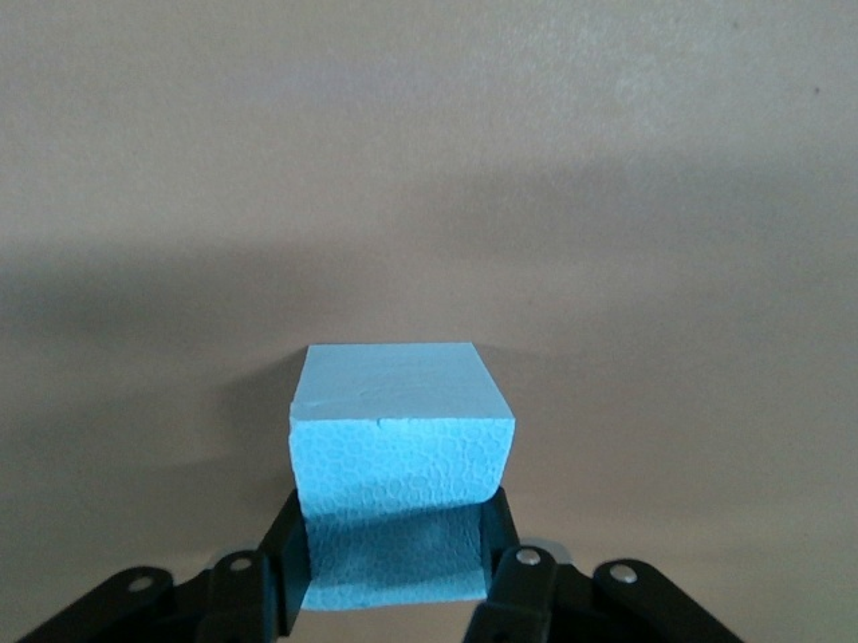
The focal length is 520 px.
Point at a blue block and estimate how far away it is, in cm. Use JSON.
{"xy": [400, 438], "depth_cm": 13.2}
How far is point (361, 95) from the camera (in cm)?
16.4
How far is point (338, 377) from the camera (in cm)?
15.5
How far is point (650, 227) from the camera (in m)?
0.186
